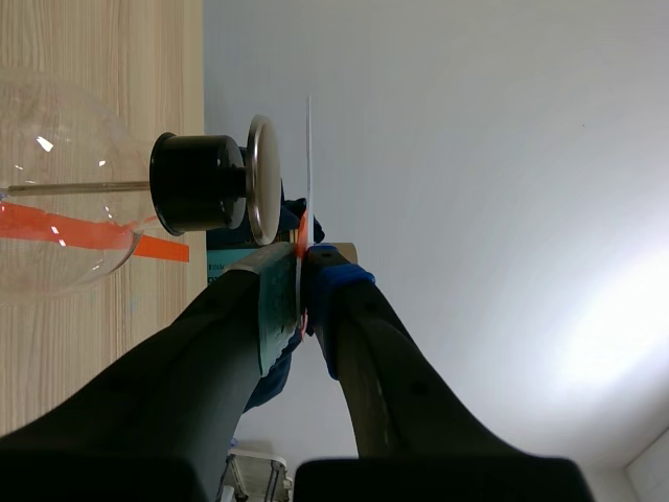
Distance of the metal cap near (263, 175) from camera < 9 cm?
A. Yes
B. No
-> B
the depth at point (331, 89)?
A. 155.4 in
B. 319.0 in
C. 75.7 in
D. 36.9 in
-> D
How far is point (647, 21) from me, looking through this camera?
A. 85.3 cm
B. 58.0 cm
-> A
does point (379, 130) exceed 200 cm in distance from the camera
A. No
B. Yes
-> A
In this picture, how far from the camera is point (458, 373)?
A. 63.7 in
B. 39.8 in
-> A
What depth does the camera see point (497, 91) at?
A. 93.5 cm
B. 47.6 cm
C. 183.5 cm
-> A
